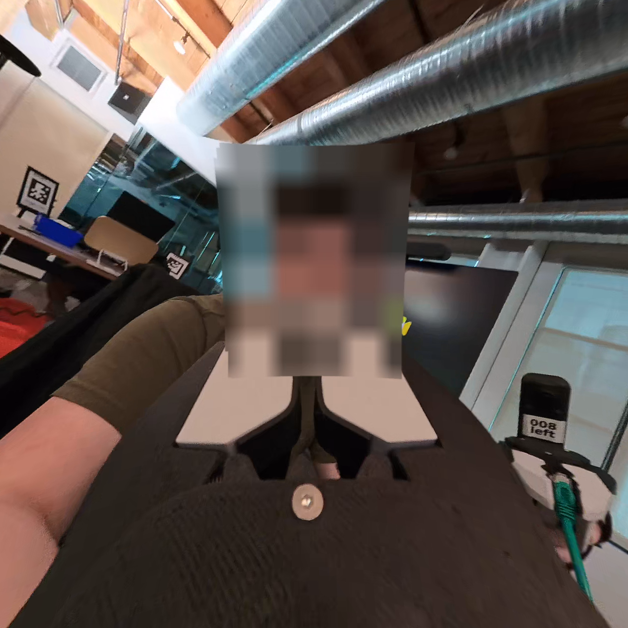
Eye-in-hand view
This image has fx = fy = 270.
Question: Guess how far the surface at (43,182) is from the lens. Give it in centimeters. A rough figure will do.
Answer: roughly 209 cm

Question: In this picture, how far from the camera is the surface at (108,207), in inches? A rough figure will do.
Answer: roughly 177 in

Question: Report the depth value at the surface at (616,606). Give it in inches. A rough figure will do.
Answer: roughly 68 in

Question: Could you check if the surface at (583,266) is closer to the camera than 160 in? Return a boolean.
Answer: true

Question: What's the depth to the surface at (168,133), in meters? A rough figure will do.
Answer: roughly 3.83 m

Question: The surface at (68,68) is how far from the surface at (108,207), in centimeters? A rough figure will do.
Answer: roughly 183 cm

